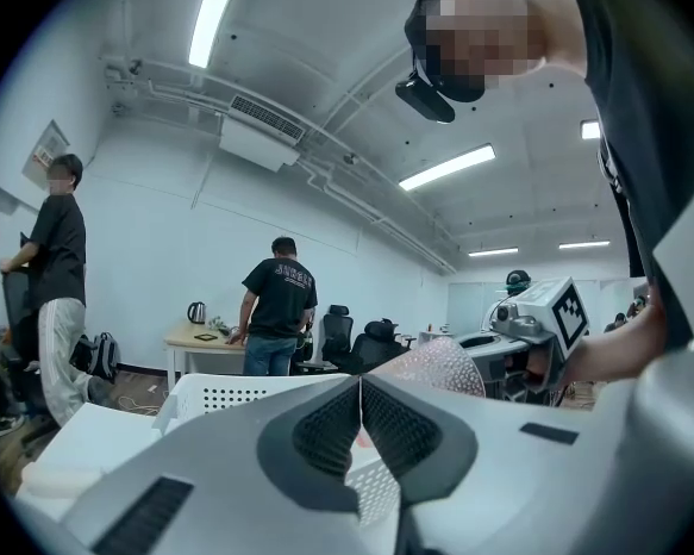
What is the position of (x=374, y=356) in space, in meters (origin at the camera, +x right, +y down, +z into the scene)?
(0.210, 0.622, 1.316)

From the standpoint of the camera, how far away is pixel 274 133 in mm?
1785

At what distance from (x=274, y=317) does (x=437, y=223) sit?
3.640 m

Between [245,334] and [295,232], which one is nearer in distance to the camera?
[245,334]

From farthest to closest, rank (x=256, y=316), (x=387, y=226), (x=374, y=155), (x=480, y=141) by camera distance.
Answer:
(x=387, y=226), (x=374, y=155), (x=480, y=141), (x=256, y=316)

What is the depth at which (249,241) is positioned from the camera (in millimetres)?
2356

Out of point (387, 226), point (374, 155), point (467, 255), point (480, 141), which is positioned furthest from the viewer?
point (467, 255)

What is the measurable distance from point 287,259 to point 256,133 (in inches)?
66.78

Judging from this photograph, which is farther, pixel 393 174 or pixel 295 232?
pixel 393 174

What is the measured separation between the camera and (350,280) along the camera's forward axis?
133.16 inches

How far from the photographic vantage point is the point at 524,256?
402.2 centimetres

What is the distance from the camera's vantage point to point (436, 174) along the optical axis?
197.8 cm

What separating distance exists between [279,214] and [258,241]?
525mm

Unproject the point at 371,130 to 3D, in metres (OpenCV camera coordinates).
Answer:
(0.346, -2.281, 2.337)

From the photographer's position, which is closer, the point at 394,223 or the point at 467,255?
the point at 394,223

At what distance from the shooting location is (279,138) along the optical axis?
6.158 ft

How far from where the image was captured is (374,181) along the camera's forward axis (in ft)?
10.922

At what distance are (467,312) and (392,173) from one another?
467.8cm

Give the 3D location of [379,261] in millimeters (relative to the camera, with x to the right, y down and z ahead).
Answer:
(705, -358, 3897)

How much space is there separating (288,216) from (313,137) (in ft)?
4.015

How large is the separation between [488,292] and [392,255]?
3485mm

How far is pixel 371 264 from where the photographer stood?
147.98 inches

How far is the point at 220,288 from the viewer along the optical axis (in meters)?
2.102
